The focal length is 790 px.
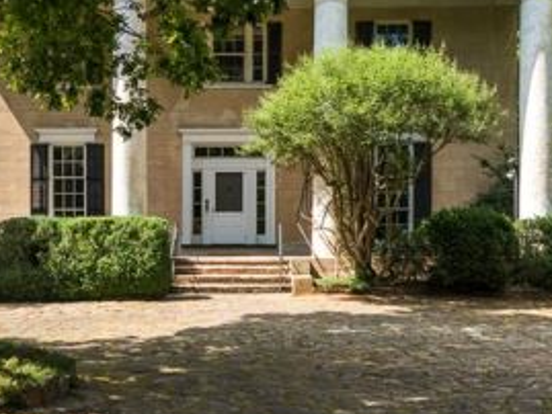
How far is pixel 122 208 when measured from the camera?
58.2ft

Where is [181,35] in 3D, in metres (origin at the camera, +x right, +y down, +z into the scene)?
(-1.22, -2.16, 10.05)

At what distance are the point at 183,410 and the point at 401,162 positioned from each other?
10.2 meters

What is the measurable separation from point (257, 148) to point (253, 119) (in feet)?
1.91

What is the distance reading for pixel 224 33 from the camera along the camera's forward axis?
8992 millimetres

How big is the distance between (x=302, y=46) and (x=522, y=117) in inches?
231

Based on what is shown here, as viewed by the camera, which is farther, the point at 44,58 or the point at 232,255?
the point at 232,255

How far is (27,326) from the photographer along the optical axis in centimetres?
1146

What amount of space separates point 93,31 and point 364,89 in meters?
5.72

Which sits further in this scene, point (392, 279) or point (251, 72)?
point (251, 72)

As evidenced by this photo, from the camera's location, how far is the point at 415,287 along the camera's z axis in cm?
1638

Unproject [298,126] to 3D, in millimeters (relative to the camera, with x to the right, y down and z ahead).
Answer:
(370, -1457, 14509)

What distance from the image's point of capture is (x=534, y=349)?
10.0 meters

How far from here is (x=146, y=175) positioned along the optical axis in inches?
776

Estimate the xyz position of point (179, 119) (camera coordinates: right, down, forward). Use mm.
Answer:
(-2533, -2244, 20429)

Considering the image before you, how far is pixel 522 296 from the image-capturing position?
16.1 m

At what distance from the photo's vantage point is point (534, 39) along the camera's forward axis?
18.2 metres

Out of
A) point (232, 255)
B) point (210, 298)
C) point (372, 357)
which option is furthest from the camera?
point (232, 255)

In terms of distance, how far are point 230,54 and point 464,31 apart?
19.8 ft

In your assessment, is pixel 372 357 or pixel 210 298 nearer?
pixel 372 357

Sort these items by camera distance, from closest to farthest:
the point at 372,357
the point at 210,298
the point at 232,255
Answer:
the point at 372,357
the point at 210,298
the point at 232,255

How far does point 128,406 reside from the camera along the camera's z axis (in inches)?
259

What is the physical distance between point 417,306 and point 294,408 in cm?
794
